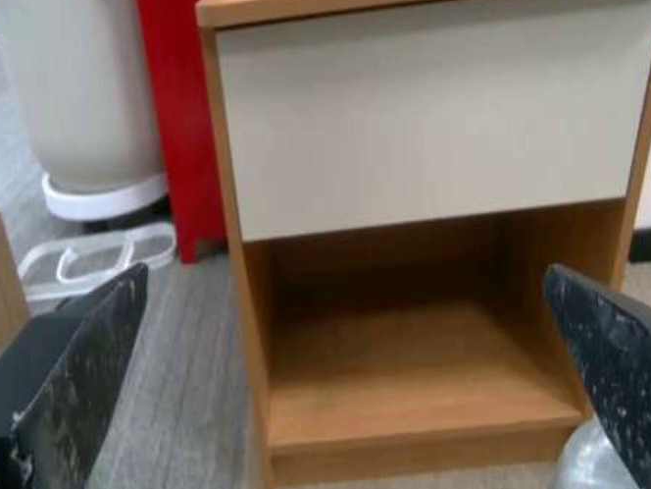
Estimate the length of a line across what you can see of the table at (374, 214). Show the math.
Physical size ≈ 38.4 cm
Edge pixels: (228, 233), (643, 180)
Size in the image = sqrt((643 - 228)^2 + (233 - 180)^2) = 418 px
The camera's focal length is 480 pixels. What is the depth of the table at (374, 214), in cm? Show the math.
Depth = focal length * physical size / size in the image = 480 * 38.4 / 418 = 44.1 cm
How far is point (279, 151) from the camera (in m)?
0.424
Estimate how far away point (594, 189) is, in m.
0.438
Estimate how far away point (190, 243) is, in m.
1.015
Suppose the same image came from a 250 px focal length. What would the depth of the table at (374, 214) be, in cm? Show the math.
Depth = focal length * physical size / size in the image = 250 * 38.4 / 418 = 23.0 cm
